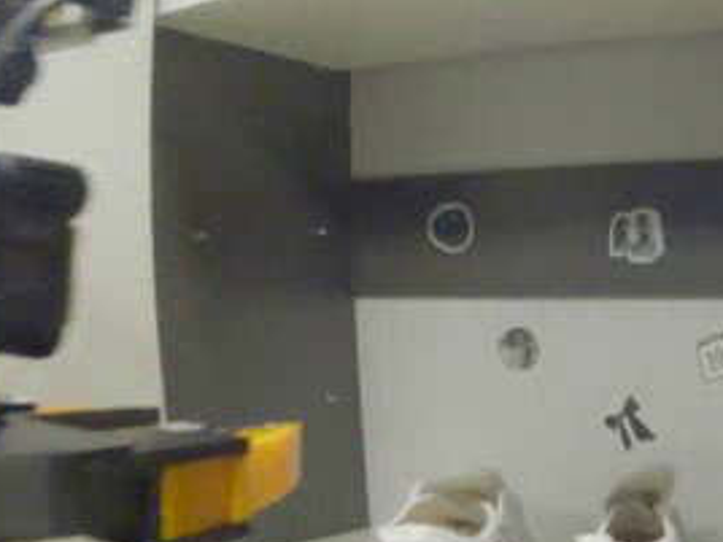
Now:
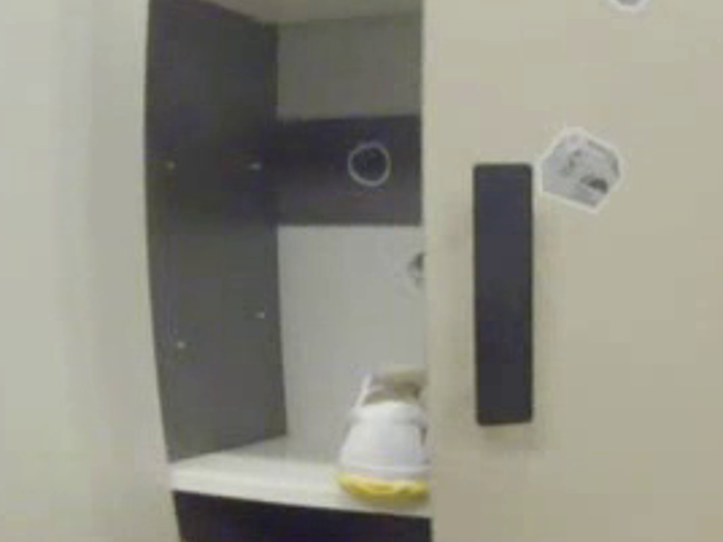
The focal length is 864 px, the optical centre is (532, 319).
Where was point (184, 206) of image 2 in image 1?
[229, 278]
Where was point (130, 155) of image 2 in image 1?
[138, 223]
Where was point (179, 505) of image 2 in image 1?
out of view
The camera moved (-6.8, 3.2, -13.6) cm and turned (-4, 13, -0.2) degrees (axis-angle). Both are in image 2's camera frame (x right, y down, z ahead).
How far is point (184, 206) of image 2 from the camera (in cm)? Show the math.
In image 1: (229, 278)
Lens distortion: too large to triangulate
Depth ≈ 66.6 cm
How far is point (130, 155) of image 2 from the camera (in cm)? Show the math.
In image 1: (138, 223)
Lens distortion: too large to triangulate
Depth ≈ 57.2 cm
